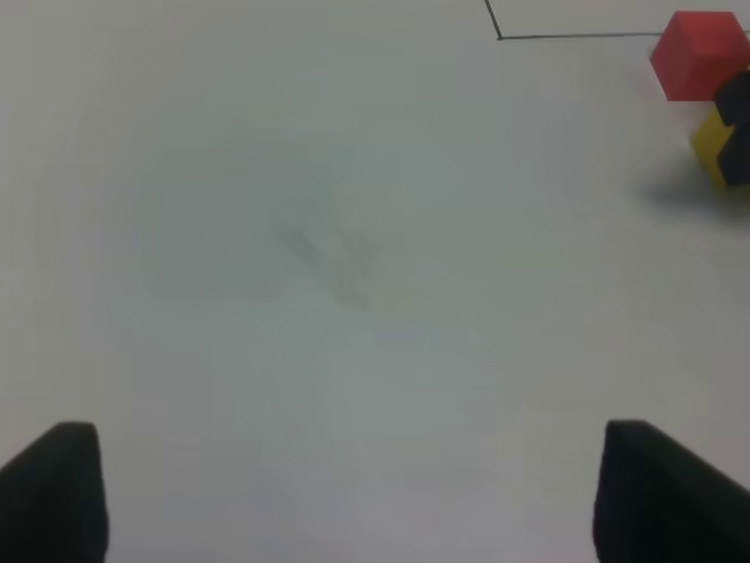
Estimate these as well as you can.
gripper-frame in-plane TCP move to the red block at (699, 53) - 0.193 m right, then 0.006 m up.
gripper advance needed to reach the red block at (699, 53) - 0.335 m.
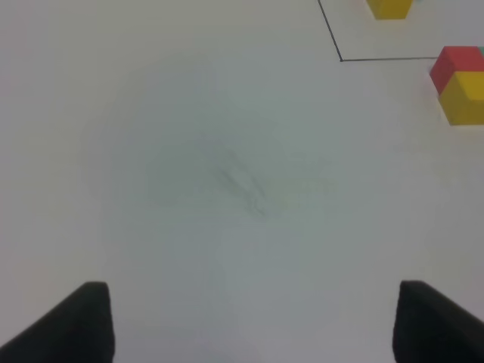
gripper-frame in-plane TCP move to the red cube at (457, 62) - 0.197 m right, then 0.011 m up.
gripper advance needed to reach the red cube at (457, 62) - 0.342 m.
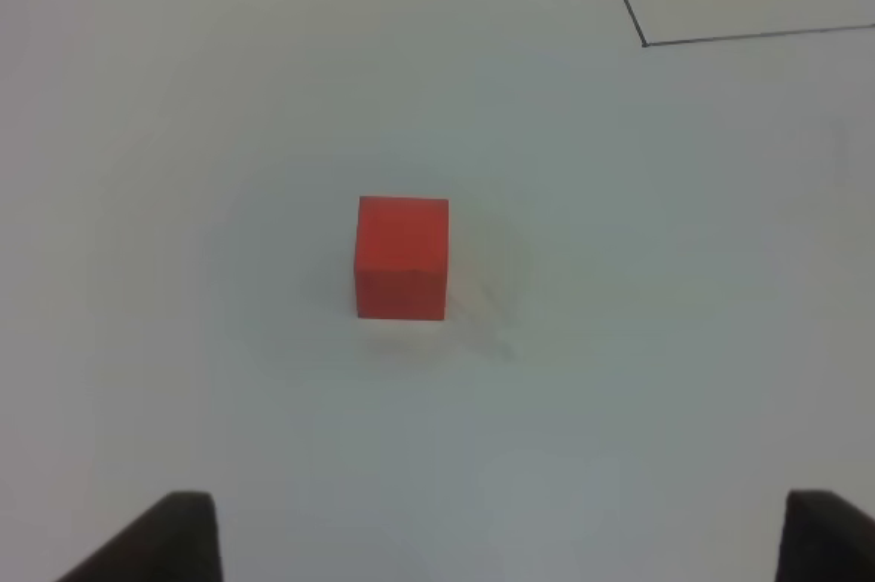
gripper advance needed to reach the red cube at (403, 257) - 0.199 m.
